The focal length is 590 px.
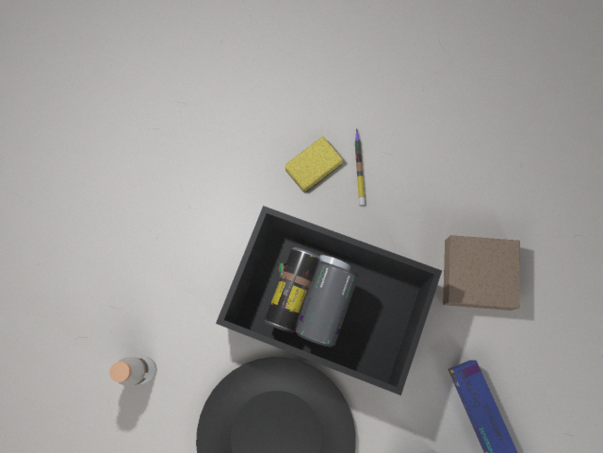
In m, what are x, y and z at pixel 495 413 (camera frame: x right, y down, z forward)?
(0.310, 0.299, 0.937)

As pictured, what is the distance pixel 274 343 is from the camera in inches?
35.11

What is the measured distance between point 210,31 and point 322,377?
2.257 feet

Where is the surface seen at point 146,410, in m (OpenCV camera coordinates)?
(-0.263, 0.310, 0.992)

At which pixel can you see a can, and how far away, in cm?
[326, 304], 89.6 cm

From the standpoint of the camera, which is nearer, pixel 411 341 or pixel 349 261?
pixel 411 341

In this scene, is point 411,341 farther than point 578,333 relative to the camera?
No

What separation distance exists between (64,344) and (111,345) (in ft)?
0.272

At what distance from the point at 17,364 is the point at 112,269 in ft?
0.743

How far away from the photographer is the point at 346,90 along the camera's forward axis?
43.65 inches

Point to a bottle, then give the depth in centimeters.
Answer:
[133,371], 89.7 centimeters

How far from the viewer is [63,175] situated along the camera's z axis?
42.82 inches

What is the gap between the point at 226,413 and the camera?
978 millimetres

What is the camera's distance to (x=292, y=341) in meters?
1.007

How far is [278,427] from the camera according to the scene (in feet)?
3.202

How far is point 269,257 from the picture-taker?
1040mm

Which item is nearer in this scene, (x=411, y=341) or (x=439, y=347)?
(x=411, y=341)

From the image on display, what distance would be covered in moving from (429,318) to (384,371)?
119 millimetres

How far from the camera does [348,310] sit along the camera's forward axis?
1015 mm

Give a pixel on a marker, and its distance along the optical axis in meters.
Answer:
(359, 170), 1.062 meters

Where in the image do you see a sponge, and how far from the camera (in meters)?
(314, 164), 1.047 meters
